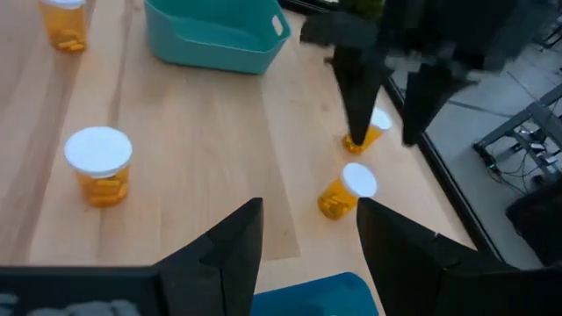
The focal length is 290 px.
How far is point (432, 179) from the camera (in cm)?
48.4
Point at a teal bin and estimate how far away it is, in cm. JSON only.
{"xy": [221, 34], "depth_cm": 48.5}
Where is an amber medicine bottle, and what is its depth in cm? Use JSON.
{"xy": [354, 185], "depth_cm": 30.4}
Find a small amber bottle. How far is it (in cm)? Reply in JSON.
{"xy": [68, 14], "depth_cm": 30.8}
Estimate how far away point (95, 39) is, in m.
0.370
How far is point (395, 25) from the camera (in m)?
0.210
